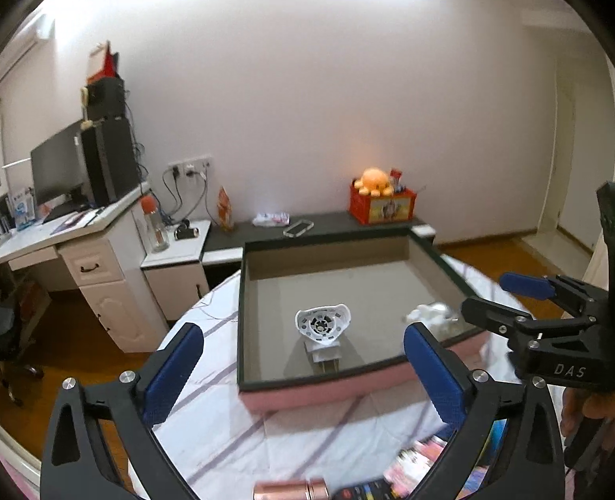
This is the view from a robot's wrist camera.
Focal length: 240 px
[request] Pixel (345,78) is it farther from camera than pixel (255,351)? (yes/no)
[reply] yes
[request] Estimate the extra distance from the camera to pixel (297,100) compared with pixel (241,397). Reply in plain English.
[reply] The extra depth of pixel (297,100) over pixel (241,397) is 88.2 cm.
[request] Pixel (201,77) is further than pixel (320,340) by how much? Reply in plain English.
[reply] Pixel (201,77) sits deeper in the scene than pixel (320,340), by 65.4 cm.
[request] Distance of pixel (154,124) from camera < 200 cm? (yes/no)
[reply] yes
[request] Roughly how far is pixel (345,78) from pixel (255,351) in the actual scene? Reply in plain English.
[reply] Between pixel (345,78) and pixel (255,351), the distance is 130.3 cm.
[request] Could you tell me how far apart pixel (320,340) and pixel (297,100) really are? Reply in plain English.
[reply] A straight line from pixel (320,340) to pixel (297,100) would be 117.9 cm long.
